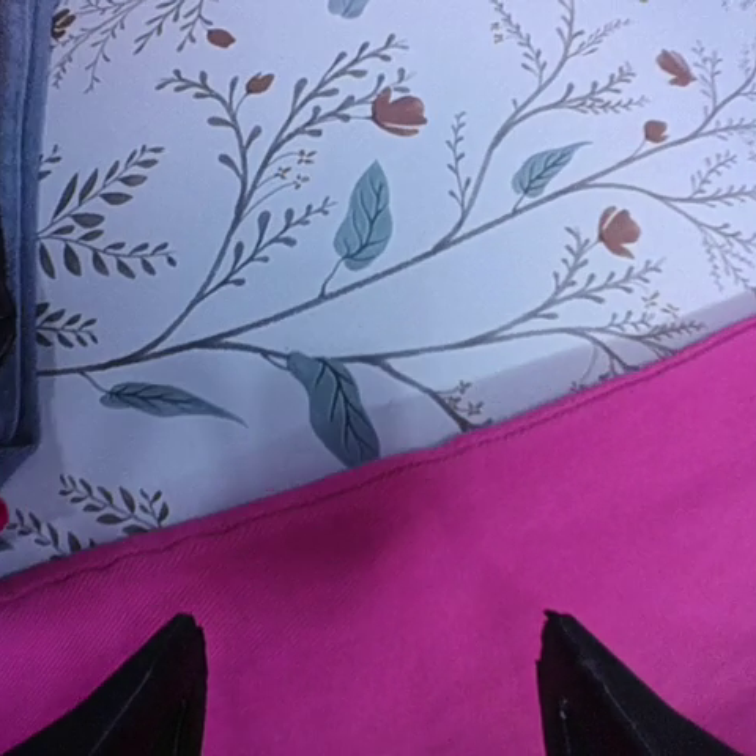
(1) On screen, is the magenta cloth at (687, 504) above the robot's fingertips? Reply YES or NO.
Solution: YES.
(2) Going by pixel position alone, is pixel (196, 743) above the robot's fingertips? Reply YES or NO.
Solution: NO.
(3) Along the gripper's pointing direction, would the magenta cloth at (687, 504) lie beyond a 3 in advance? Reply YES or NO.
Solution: NO.
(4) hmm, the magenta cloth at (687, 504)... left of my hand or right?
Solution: Confirmed: right.
